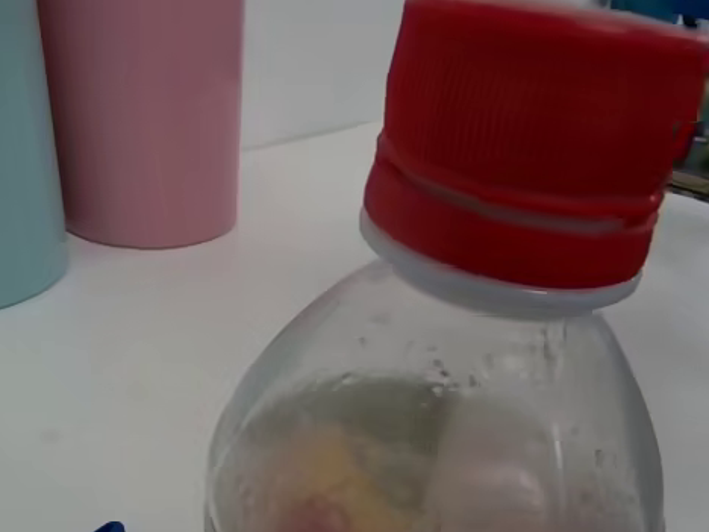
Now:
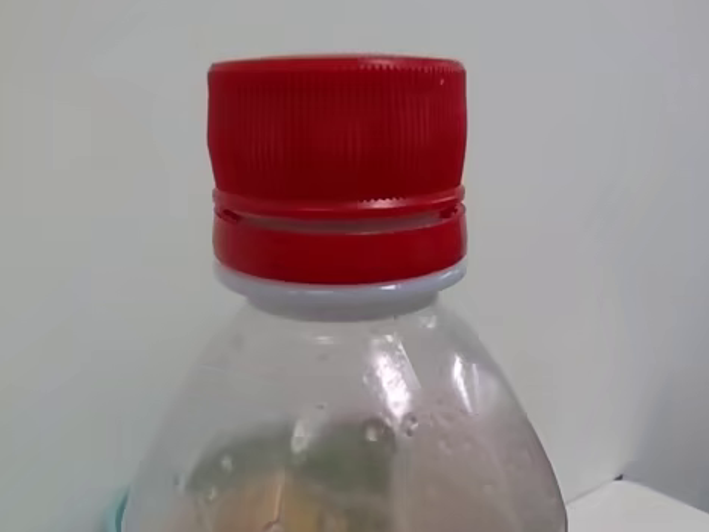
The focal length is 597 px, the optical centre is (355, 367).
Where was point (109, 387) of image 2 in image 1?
out of view
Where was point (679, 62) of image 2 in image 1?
out of view
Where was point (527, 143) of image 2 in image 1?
out of view
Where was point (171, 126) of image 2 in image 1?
out of view
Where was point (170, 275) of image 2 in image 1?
out of view
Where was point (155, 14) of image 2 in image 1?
out of view
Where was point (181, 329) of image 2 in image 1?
out of view
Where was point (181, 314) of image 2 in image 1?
out of view
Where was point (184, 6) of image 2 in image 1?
out of view
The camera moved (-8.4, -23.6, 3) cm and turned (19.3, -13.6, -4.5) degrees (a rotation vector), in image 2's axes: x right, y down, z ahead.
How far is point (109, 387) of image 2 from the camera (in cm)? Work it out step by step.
Match in image 1: out of view, so can't triangulate
Estimated depth: about 37.2 cm
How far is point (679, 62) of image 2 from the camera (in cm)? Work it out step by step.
Match in image 1: out of view, so can't triangulate
Estimated depth: about 69.1 cm
